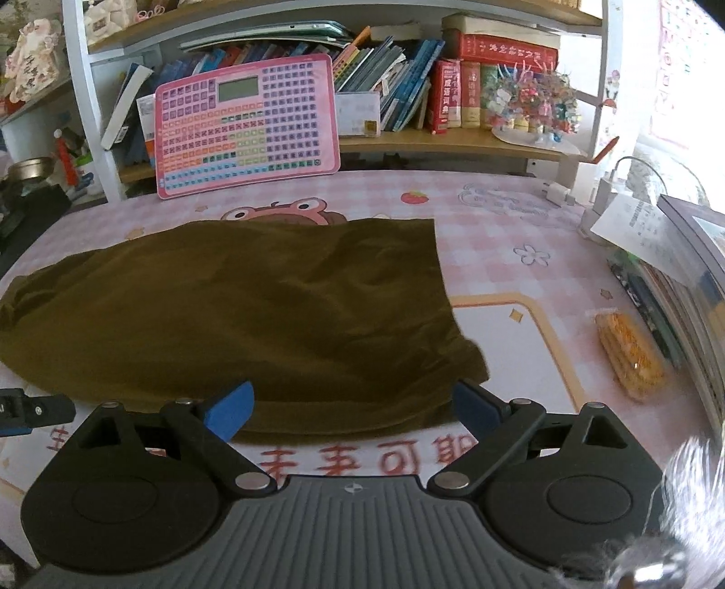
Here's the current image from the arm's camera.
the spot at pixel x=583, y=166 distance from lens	38 cm.
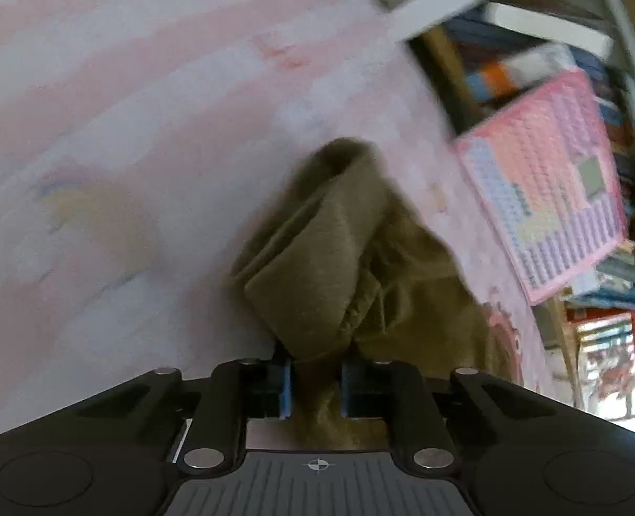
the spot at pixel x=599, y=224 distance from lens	48 cm.
